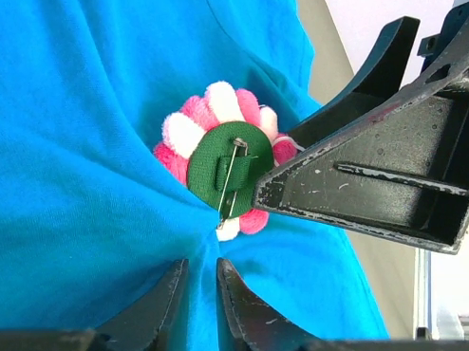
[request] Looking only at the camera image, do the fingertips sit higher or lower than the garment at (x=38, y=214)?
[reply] lower
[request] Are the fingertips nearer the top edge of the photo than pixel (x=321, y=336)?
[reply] yes
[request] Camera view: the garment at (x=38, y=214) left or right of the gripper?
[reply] left
